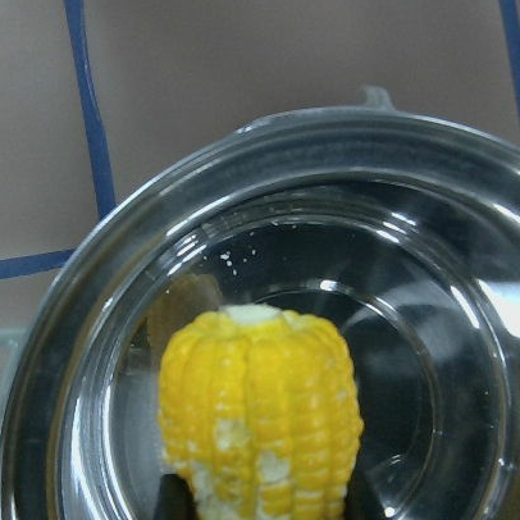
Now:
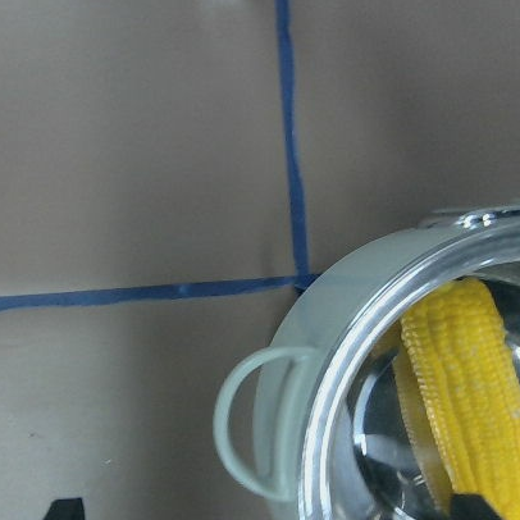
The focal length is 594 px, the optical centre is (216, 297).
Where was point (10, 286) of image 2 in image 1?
out of view
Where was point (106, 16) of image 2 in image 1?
out of view
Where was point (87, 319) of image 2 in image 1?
out of view
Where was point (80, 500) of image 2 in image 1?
on the gripper
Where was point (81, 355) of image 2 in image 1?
out of view
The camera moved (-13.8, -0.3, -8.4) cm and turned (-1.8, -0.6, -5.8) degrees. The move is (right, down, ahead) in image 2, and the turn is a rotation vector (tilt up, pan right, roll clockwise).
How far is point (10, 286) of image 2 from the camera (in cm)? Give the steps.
Match in image 1: out of view, so can't triangulate
Estimated depth ≈ 39.0 cm
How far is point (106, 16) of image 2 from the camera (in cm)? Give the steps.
Match in image 1: out of view, so can't triangulate
Estimated depth ≈ 38.1 cm
